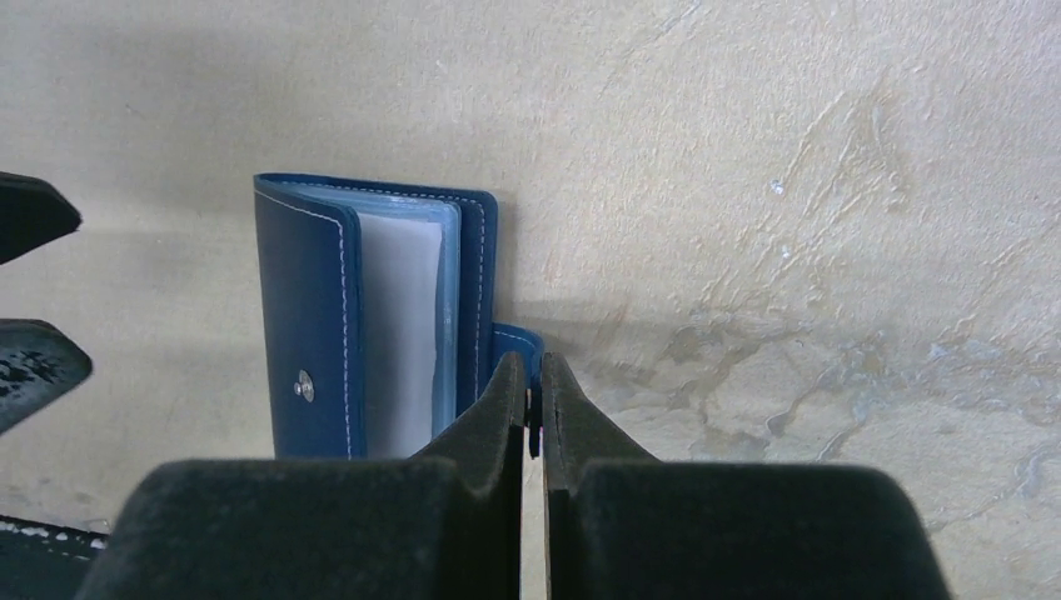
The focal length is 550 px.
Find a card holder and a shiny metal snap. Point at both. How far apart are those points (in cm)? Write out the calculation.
Card holder: at (388, 343), depth ≈ 15.2 cm
Shiny metal snap: at (303, 386), depth ≈ 15.8 cm
Difference in the image plane ≈ 3.0 cm
Depth difference = 15.8 − 15.2 = 0.6 cm
Total distance = √(difference in the image plane² + depth difference²) = √(3.0² + 0.6²) = 3.1 cm
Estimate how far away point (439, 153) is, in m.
0.17
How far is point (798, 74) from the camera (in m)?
0.15
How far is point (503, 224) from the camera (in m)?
0.17
